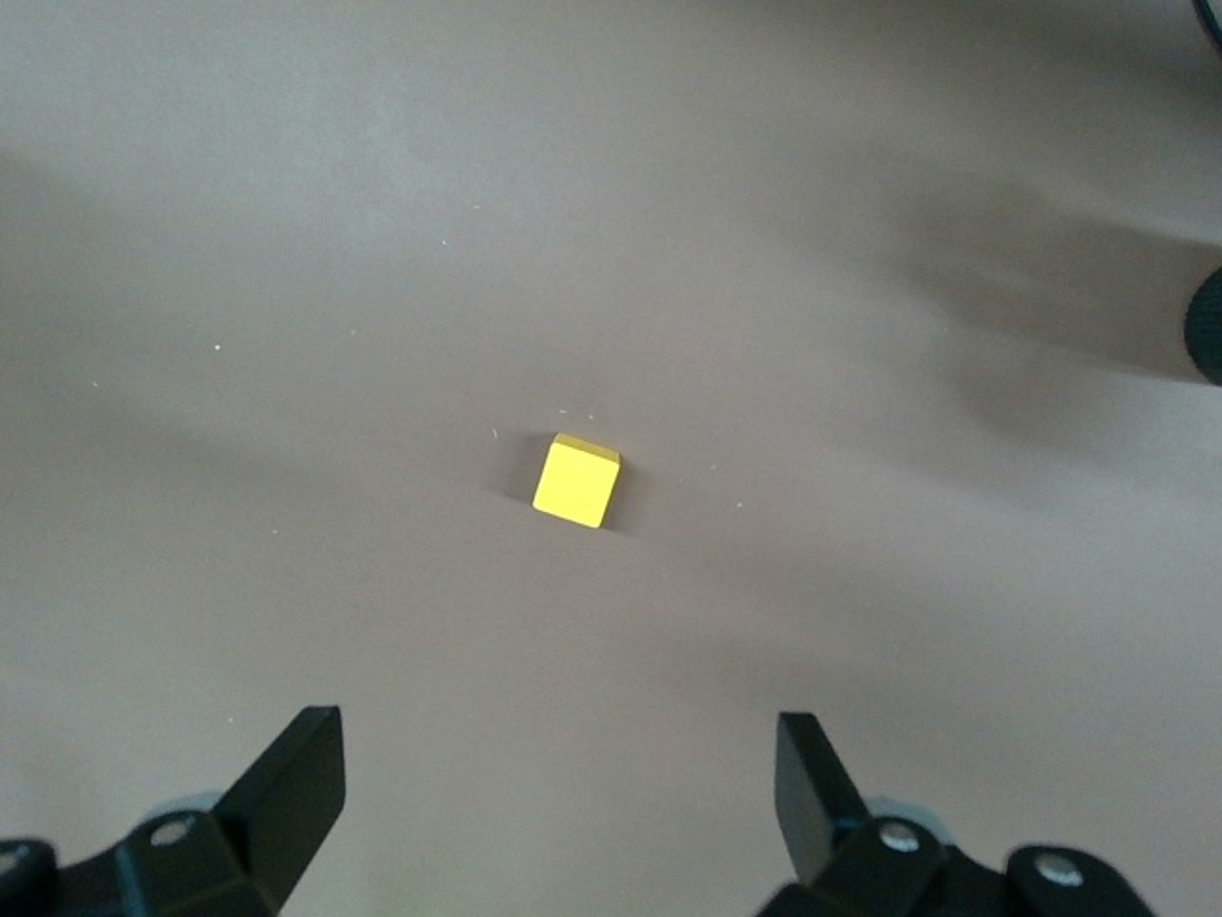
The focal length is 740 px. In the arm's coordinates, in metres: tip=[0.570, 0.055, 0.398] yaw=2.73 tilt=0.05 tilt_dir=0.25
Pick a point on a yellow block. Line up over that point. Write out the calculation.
Yellow block: at (579, 469)
Going straight down, the gripper lands at: (615, 473)
Error right in the image ≈ -0.024 m
Error up in the image ≈ 0.004 m
Image right, in the arm's axes = (cos(yaw), sin(yaw)) = (cos(2.73), sin(2.73)) = (-0.916, 0.400)
Image up, in the arm's axes = (-sin(yaw), cos(yaw)) = (-0.400, -0.916)
Move = error right × image right + error up × image up = -0.024 × (-0.916, 0.400) + 0.004 × (-0.400, -0.916) = (0.020, -0.013) m
New position = tip + move = (0.570, 0.055) + (0.020, -0.013) = (0.590, 0.042) m
Distance to move = √(0.020² + (-0.013)²) = 0.024 m
Lined up to begin with (within 0.02 m)? 0.024 ≥ 0.02, so no
